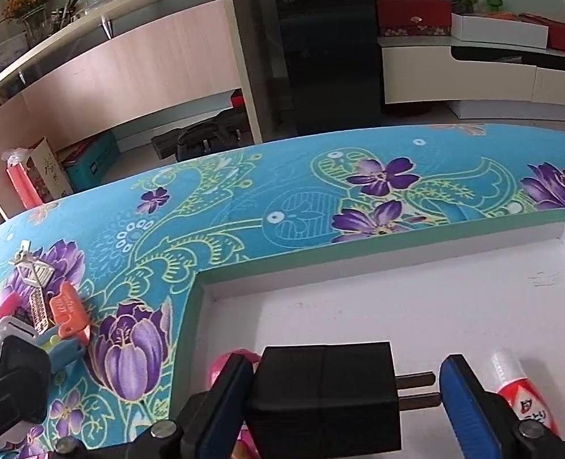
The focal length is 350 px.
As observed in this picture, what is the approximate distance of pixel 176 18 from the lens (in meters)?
1.17

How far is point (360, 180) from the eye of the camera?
32.7 cm

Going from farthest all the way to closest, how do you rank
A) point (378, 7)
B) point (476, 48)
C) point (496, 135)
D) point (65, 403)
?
point (378, 7), point (476, 48), point (496, 135), point (65, 403)

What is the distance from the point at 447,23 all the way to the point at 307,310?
1437mm

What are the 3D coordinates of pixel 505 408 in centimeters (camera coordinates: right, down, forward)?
(5.7, 4.6, 6.8)

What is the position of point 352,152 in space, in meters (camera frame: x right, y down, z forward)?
(0.072, -0.082, 0.361)

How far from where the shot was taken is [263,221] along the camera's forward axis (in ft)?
1.03

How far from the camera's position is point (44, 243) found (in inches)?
15.94

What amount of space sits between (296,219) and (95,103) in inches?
60.35

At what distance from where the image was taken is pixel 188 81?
53.67 inches

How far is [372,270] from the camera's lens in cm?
24.0

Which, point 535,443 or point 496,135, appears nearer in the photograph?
point 535,443

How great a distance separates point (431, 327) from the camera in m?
0.20

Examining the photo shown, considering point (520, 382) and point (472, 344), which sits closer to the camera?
point (520, 382)

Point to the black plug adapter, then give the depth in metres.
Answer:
(325, 400), 0.096 metres

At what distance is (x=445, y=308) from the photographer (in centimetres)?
20.4

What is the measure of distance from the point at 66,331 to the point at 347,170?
0.30 m

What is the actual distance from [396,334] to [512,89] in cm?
140.8
